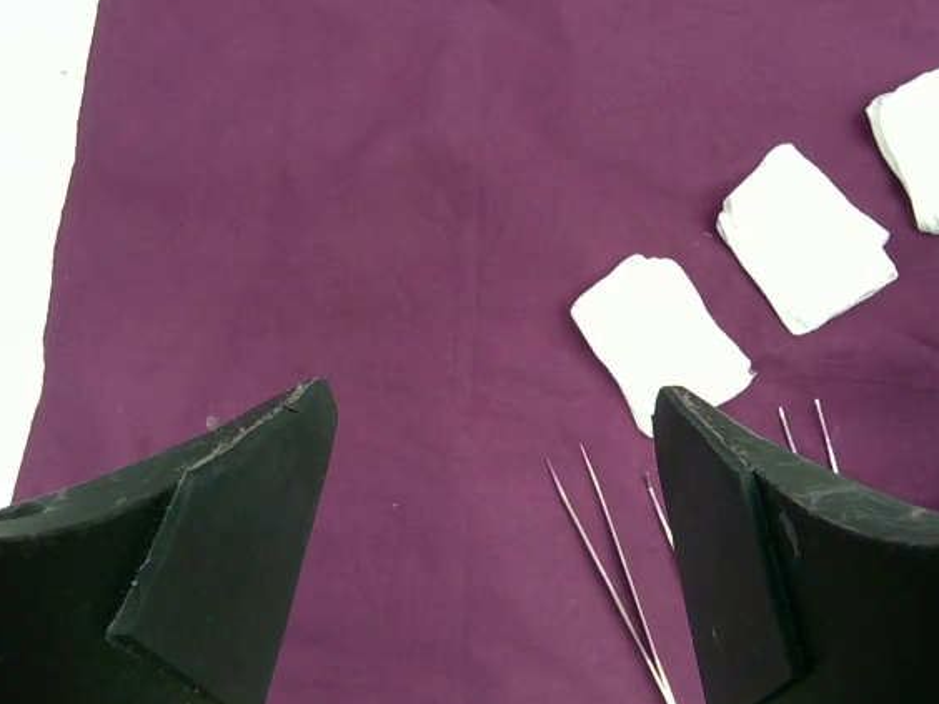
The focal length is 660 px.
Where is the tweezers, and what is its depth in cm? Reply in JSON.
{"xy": [646, 648], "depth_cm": 26.8}
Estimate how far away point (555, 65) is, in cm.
31.2
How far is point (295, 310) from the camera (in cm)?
29.2
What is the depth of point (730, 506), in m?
0.096
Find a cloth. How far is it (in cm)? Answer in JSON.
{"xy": [809, 248], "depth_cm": 28.7}
